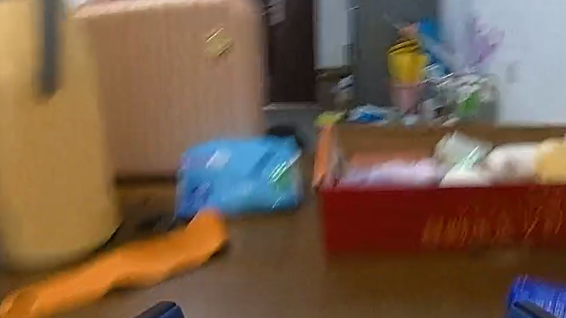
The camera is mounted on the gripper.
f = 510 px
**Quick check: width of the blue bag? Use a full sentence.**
The real width of the blue bag is roughly 8 centimeters.

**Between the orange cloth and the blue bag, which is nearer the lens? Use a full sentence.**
Between the blue bag and the orange cloth, the one closer to the camera is the orange cloth.

